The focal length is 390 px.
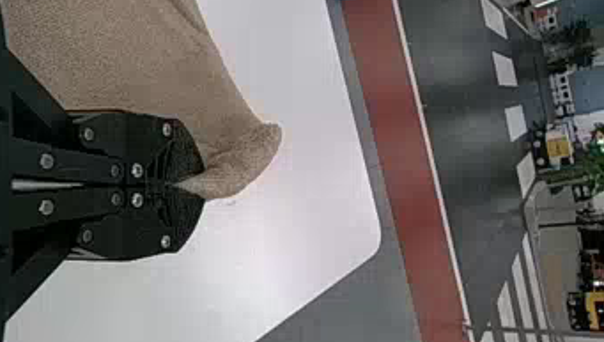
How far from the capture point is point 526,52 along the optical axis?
9717mm

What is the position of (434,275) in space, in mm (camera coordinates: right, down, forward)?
(970, 763, 2709)

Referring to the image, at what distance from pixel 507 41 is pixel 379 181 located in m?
6.808

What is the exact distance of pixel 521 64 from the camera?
8.446m

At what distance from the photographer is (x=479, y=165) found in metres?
4.158

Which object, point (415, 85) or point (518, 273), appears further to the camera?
point (518, 273)

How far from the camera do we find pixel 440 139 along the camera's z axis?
327.5 centimetres

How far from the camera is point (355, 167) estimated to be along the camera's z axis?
566mm

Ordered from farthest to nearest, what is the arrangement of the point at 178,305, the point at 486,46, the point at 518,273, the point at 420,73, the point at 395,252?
the point at 486,46 > the point at 518,273 > the point at 420,73 > the point at 395,252 > the point at 178,305

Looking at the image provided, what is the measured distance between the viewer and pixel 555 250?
738.4cm

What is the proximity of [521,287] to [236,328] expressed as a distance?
18.088 feet

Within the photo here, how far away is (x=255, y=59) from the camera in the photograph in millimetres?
447

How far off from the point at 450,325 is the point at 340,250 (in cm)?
274.3

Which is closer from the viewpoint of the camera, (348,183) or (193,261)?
(193,261)

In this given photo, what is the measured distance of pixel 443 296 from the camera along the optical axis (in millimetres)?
2762

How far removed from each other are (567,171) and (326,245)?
8.621 meters

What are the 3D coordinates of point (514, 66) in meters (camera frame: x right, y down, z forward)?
(4.370, -2.151, 7.594)
